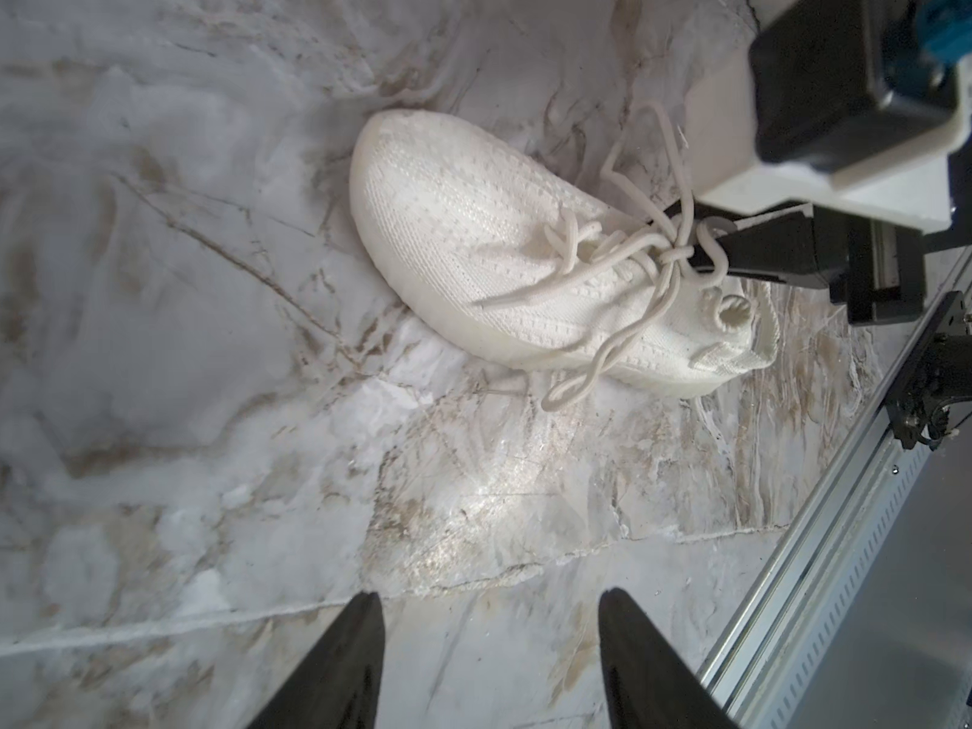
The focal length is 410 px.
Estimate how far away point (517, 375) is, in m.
0.22
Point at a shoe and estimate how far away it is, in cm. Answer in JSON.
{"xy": [553, 284], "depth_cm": 18.2}
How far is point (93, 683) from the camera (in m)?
0.15
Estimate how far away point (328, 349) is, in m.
0.18
